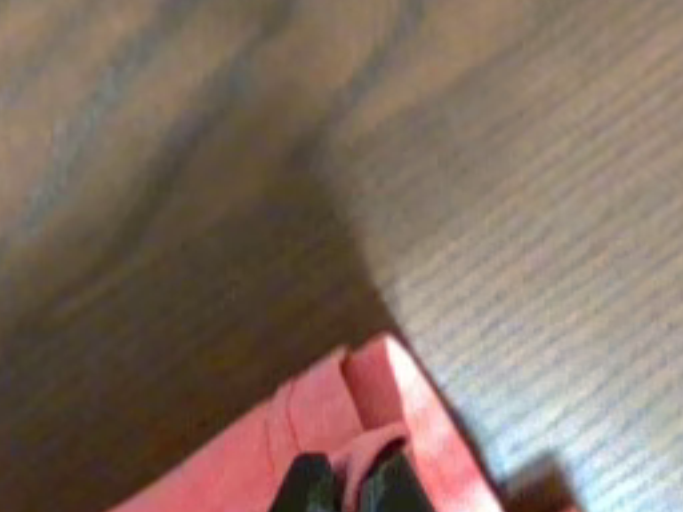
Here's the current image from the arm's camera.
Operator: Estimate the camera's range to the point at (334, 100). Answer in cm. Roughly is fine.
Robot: The point at (334, 100) is at a depth of 19cm.
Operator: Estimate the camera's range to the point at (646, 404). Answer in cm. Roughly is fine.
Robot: The point at (646, 404) is at a depth of 20cm.
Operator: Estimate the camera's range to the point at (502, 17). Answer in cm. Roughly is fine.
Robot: The point at (502, 17) is at a depth of 19cm.
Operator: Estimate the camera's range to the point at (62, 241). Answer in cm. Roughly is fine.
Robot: The point at (62, 241) is at a depth of 20cm.
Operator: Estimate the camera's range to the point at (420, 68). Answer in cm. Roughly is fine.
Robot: The point at (420, 68) is at a depth of 19cm.
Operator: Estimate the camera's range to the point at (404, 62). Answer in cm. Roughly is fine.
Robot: The point at (404, 62) is at a depth of 19cm.
